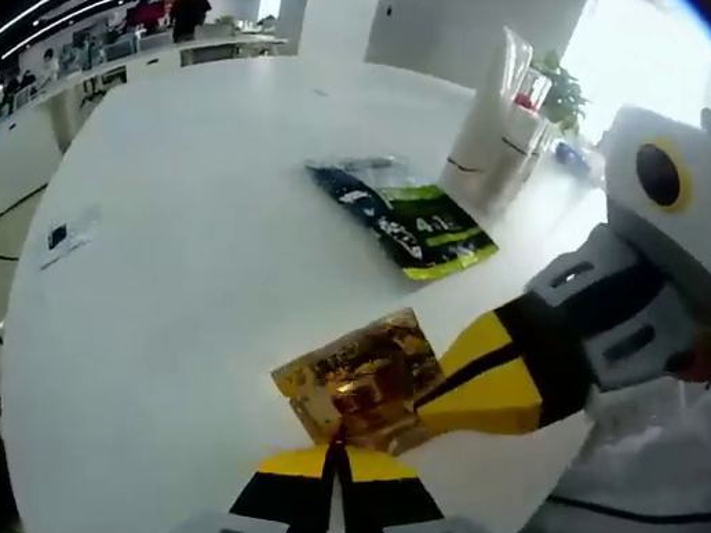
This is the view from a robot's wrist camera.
Prompt: What's the distance to the point at (538, 389) from the camera position in centimetres? Tell me briefly.
Response: Looks like 7.7 cm.

Prompt: What's the distance to the point at (292, 255) from the camera position in centimetres? Tell me briefly.
Response: Looks like 18.8 cm.

Prompt: What's the distance to the point at (166, 142) from the camera position in centimetres? Tell me briefly.
Response: Looks like 27.1 cm.

Prompt: What's the distance to the point at (376, 251) from the camera position in centimetres? Tell me briefly.
Response: Looks like 20.7 cm.

Prompt: What's the distance to the point at (241, 433) from the camera position in centimetres? Tell me briefly.
Response: Looks like 11.0 cm.

